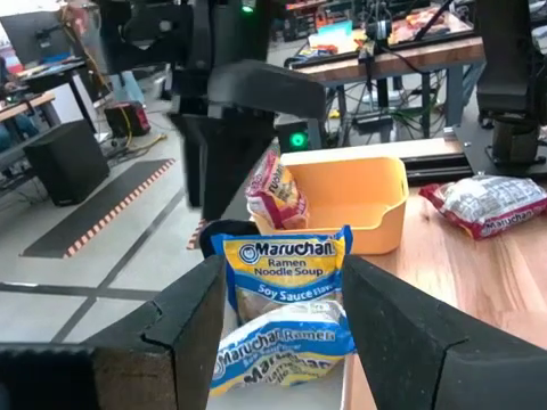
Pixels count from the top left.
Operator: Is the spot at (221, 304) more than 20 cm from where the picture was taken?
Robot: no
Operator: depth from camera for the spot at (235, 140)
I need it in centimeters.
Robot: 23 cm
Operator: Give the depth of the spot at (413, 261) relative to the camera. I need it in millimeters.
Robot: 459 mm
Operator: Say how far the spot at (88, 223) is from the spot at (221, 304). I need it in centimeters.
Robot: 293 cm
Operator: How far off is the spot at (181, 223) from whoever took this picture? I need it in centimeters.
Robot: 241 cm
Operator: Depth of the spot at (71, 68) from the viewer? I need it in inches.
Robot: 139 in
